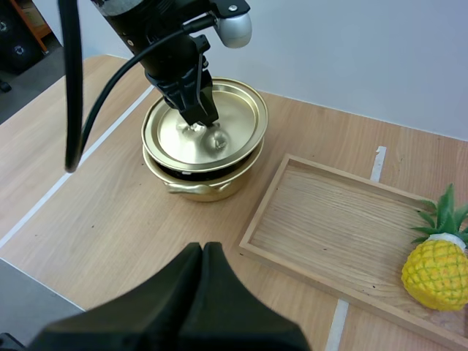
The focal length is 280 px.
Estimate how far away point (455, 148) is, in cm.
42.8
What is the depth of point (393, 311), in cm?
28.8
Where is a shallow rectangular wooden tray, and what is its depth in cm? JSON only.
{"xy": [330, 227], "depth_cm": 36.3}
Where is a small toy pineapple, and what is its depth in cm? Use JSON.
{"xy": [434, 278], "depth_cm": 26.6}
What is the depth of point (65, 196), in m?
0.44
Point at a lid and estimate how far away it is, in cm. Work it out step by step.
Location: (194, 149)
Opposite edges: (146, 150), (265, 105)
Span in pixels = √((265 − 146)² + (150 − 105)²) = 127 px
Real span ≈ 16.6 cm
Distance from the camera = focal length × real span ÷ span in pixels = 280 × 16.6 ÷ 127 = 36.6 cm
